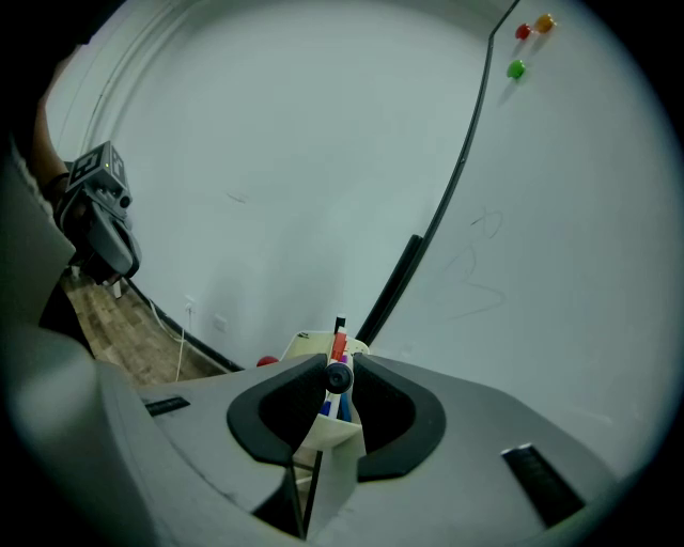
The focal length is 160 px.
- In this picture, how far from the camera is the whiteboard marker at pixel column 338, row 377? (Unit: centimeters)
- approximately 9.8 cm
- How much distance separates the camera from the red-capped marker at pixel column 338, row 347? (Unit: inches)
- approximately 7.6 in
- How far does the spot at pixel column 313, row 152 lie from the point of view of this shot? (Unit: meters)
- approximately 0.543 m
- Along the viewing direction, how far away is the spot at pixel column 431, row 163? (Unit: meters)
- approximately 0.521 m
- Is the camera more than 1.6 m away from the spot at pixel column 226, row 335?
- nope
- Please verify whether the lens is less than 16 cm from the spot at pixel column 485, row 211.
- yep
